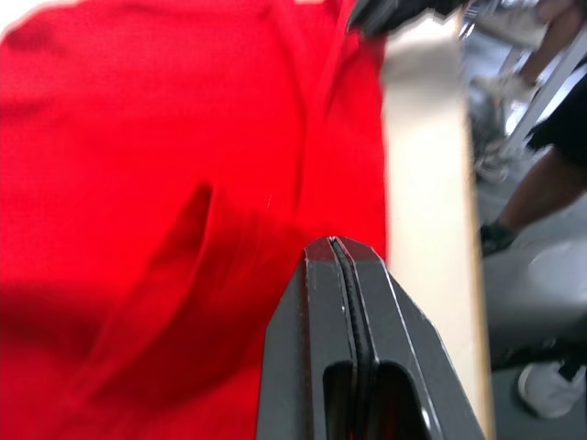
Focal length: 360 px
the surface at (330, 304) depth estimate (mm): 64
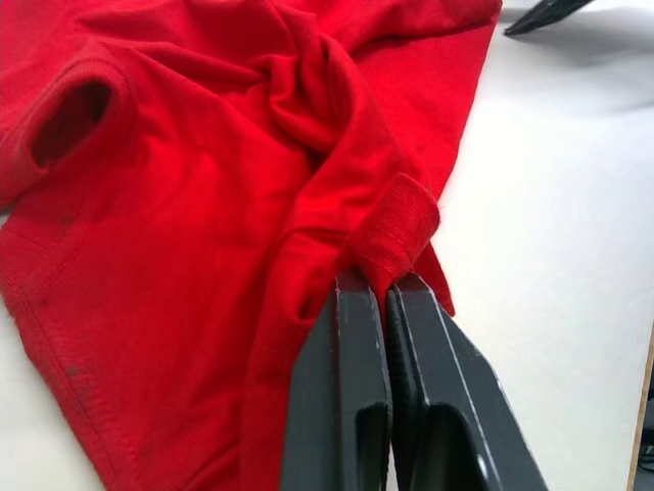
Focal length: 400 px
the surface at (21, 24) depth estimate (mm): 208
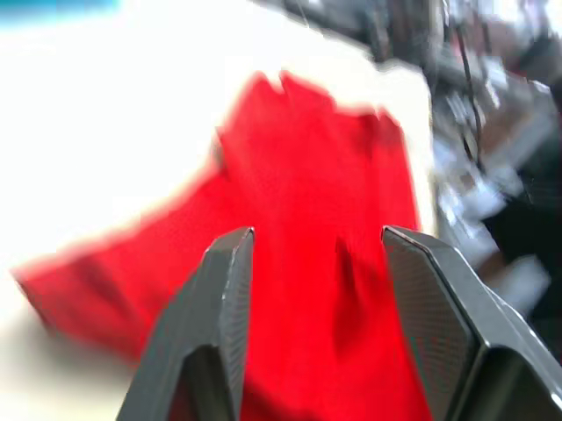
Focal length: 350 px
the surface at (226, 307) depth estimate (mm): 64
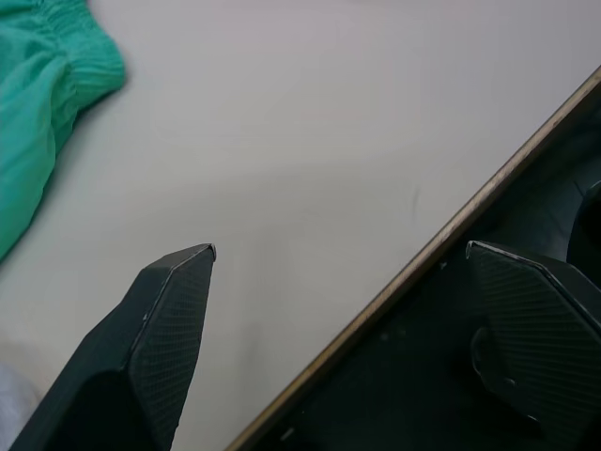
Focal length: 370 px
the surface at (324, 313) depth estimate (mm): 119
